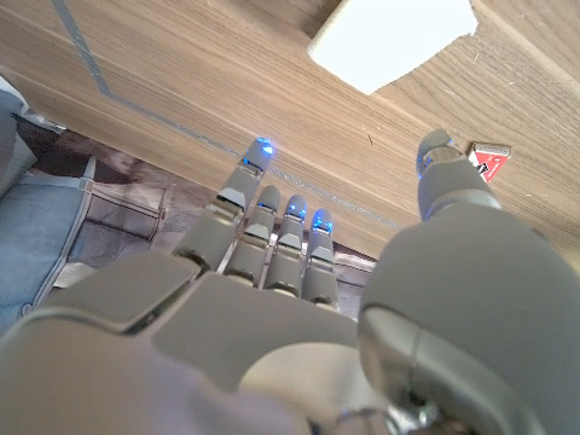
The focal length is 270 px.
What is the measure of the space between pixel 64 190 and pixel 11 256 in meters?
0.149

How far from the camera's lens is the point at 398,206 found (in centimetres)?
47.4

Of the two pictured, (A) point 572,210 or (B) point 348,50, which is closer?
(B) point 348,50

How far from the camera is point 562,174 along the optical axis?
28.4 cm

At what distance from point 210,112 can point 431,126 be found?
300 mm

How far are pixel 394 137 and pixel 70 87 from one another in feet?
1.735

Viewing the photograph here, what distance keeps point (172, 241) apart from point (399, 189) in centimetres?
50.6

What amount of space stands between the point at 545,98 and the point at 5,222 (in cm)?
84.3

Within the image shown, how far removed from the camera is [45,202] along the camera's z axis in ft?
1.950

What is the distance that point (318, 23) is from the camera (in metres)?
0.233

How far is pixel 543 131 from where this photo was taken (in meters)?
0.246

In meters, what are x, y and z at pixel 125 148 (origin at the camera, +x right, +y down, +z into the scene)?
(-0.381, -0.149, 0.657)

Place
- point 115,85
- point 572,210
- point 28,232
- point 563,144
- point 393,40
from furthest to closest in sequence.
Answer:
1. point 28,232
2. point 115,85
3. point 572,210
4. point 563,144
5. point 393,40

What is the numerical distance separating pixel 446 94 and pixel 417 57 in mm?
68

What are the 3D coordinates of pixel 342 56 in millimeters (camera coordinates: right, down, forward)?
(44, -123, 223)

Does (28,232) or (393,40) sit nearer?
(393,40)

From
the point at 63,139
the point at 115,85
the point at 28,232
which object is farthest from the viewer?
the point at 63,139

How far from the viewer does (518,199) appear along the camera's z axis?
0.348 metres

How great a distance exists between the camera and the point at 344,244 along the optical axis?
79.5 centimetres

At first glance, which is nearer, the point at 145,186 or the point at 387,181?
the point at 387,181

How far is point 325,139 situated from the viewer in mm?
373

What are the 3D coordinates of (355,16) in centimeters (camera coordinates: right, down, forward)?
(4.7, -13.2, 19.2)

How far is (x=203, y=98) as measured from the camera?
384 millimetres
